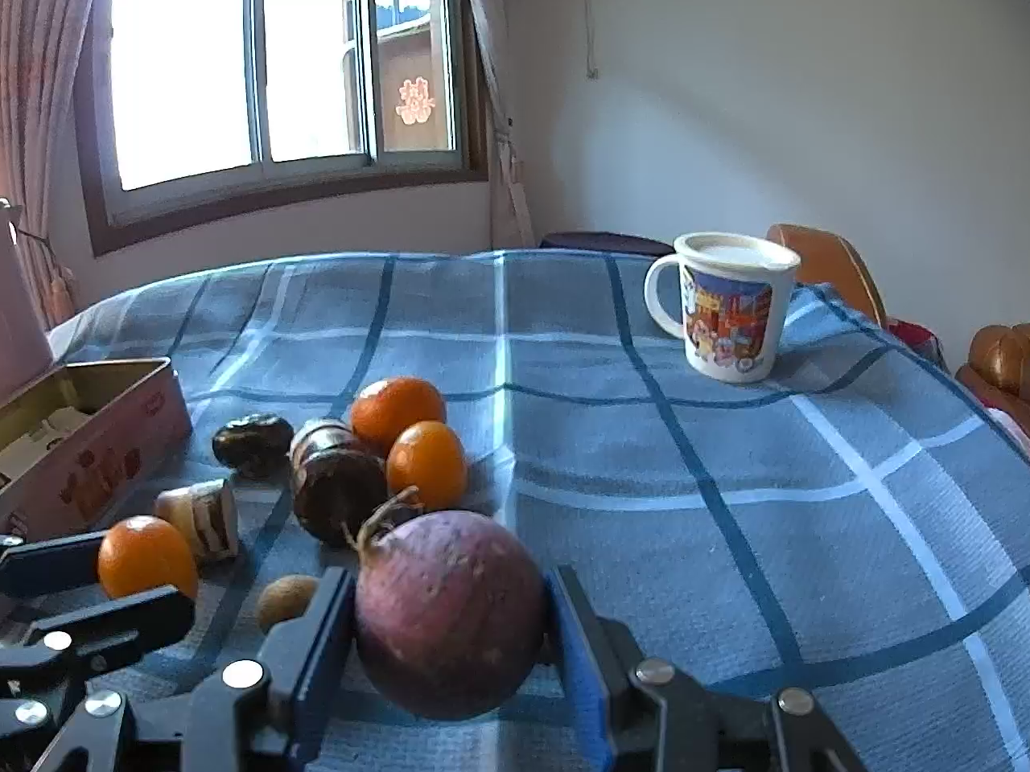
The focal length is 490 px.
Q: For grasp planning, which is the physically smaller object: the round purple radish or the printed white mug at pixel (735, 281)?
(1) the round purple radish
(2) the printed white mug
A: 1
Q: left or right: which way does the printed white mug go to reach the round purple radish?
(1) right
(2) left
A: 2
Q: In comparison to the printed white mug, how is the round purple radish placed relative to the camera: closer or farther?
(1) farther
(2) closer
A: 2
